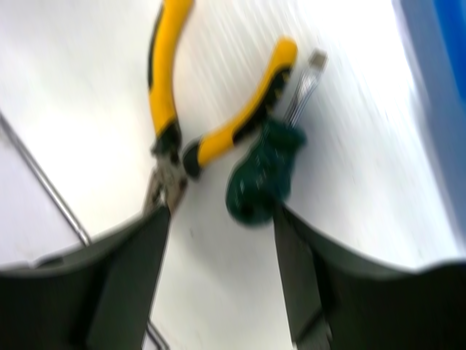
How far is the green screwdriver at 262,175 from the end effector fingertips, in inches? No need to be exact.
1

